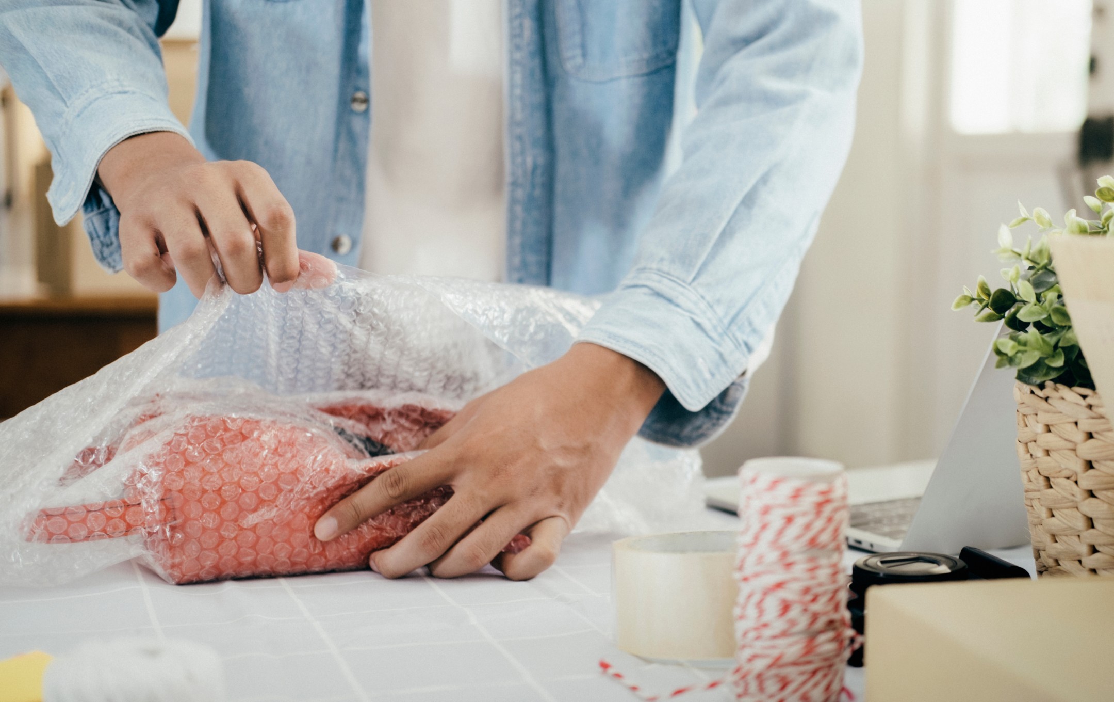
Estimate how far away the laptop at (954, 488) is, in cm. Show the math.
Edge pixels: (720, 507), (1012, 368)
Actual size ≈ 21.9 cm
Apparent size = √((1012 − 720)² + (507 − 368)²) = 323 px
Focal length ≈ 910 px
Distance from the camera = focal length × actual size ÷ apparent size = 910 × 21.9 ÷ 323 = 61.7 cm
